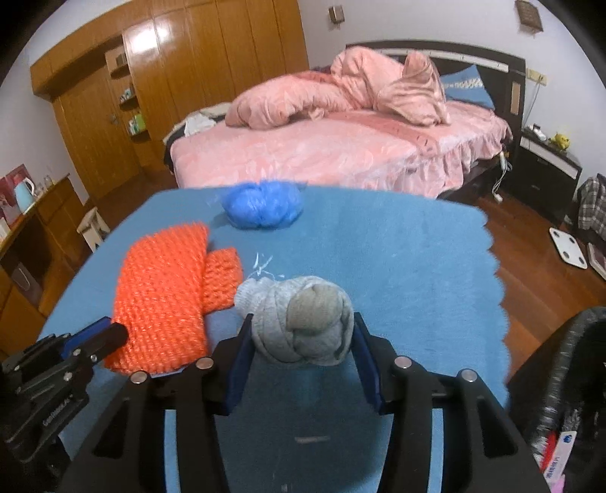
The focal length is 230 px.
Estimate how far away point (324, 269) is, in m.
0.203
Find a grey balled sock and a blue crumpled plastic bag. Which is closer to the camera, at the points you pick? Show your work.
Grey balled sock: pixel (303, 322), depth ≈ 9.5 cm
Blue crumpled plastic bag: pixel (263, 204), depth ≈ 23.5 cm
Compare the depths: 9.5 < 23.5
Answer: grey balled sock
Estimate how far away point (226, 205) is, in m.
0.250
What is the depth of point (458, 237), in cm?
20.8
